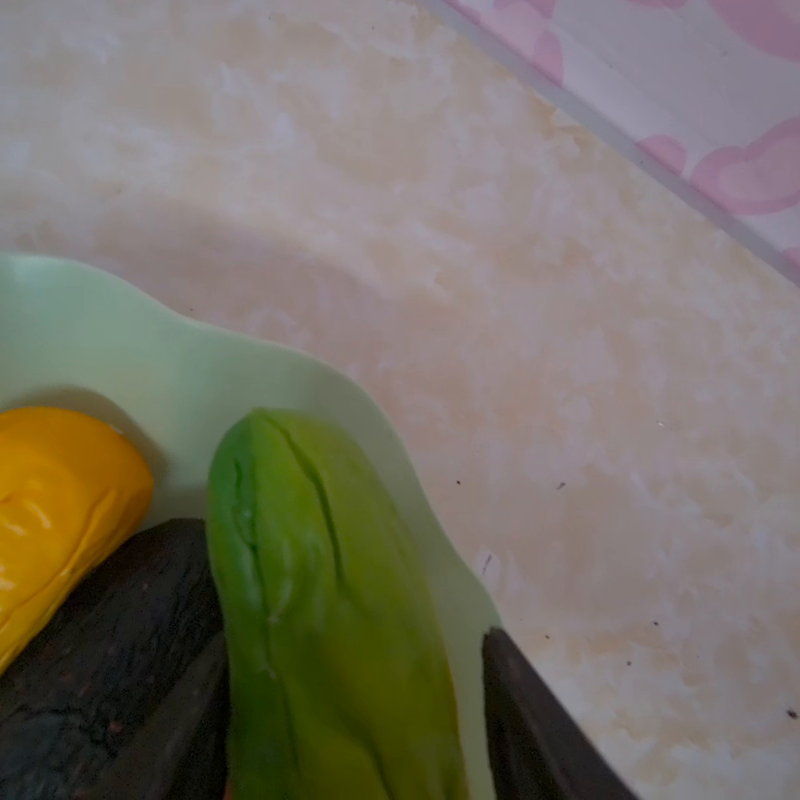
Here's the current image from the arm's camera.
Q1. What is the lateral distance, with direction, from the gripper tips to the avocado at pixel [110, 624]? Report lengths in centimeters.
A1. left: 5.7 cm

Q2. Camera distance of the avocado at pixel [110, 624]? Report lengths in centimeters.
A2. 10.5 cm

